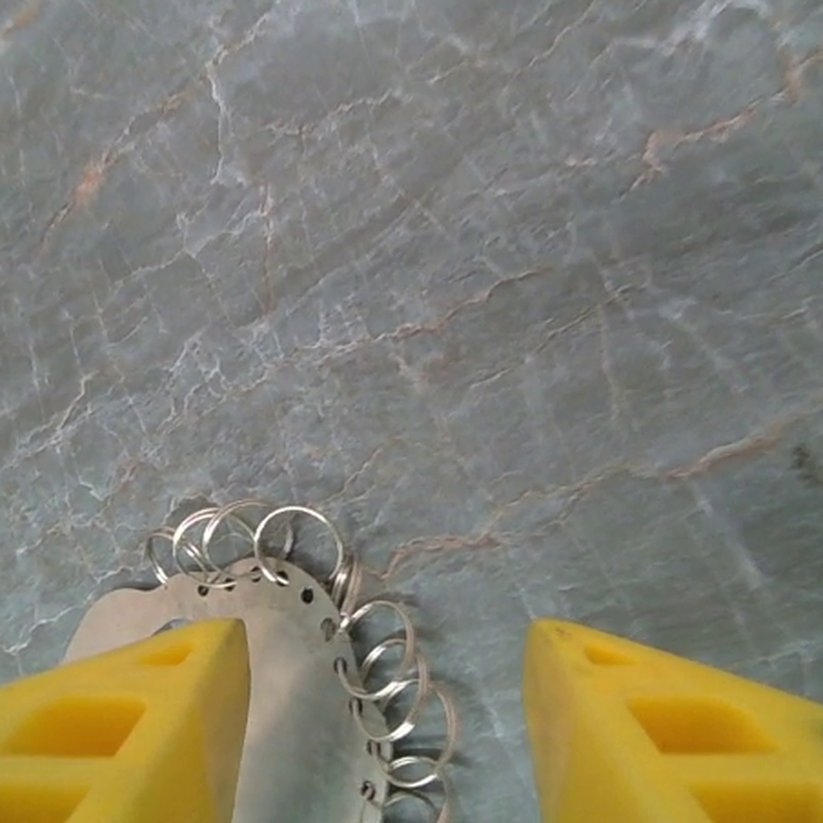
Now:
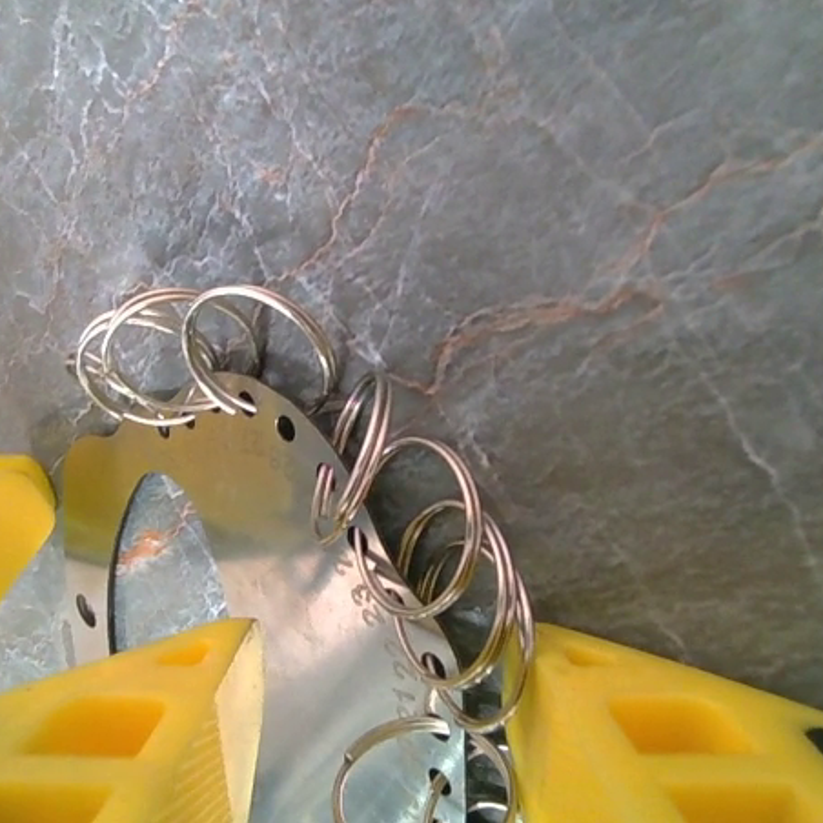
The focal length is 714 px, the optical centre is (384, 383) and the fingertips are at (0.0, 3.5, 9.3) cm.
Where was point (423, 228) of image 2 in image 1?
[395, 494]
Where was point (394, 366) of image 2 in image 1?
[365, 562]
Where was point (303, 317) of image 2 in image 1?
[335, 529]
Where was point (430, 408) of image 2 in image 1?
[383, 586]
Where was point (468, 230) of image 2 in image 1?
[417, 499]
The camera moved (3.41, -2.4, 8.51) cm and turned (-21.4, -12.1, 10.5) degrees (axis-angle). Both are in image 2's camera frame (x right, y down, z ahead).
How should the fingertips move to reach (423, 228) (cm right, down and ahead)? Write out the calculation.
Match in image 1: (395, 494)
Lens distortion: small
Without the rotation = (395, 494) rotated by (21.4, 12.1, -10.5) degrees = (547, 205)
Disparity in x = 547 − 423 = 124 px
Pixels from centre = 547 − 384 = 163 px
Depth = (focal length × move right − pixels from centre × move ahead) / disparity = (714 × 3.41 − 163 × 8.51) / 124 = (2434.74 − 1387.13) / 124 = 1047.61 / 124 = 8.4 cm
Right of the camera = (x − centre x) × depth / focal length = (423 − 384) × 8.4 / 714 = 0.5 cm
Down from the camera = (y − centre y) × depth / focal length = (228 − 383) × 8.4 / 714 = -1.8 cm
From the fingertips = (right, down, depth) − fingertips = (0.5, -1.8, 8.4) − (0.0, 3.5, 9.3) = (0.5, -5.3, -0.9) cm
Between the fingers? no
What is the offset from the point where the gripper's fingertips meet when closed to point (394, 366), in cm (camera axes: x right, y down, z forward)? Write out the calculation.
Match in image 1: (365, 562)
Lens distortion: small
Without the rotation = (365, 562) rotated by (21.4, 12.1, -10.5) degrees = (525, 279)
Disparity in x = 525 − 394 = 131 px
Pixels from centre = 525 − 384 = 141 px
Depth = (focal length × move right − pixels from centre × move ahead) / disparity = (714 × 3.41 − 141 × 8.51) / 131 = (2434.74 − 1199.91) / 131 = 1234.83 / 131 = 9.4 cm
Right of the camera = (x − centre x) × depth / focal length = (394 − 384) × 9.4 / 714 = 0.1 cm
Down from the camera = (y − centre y) × depth / focal length = (366 − 383) × 9.4 / 714 = -0.2 cm
From the fingertips = (right, down, depth) − fingertips = (0.1, -0.2, 9.4) − (0.0, 3.5, 9.3) = (0.1, -3.7, 0.1) cm
Between the fingers? no
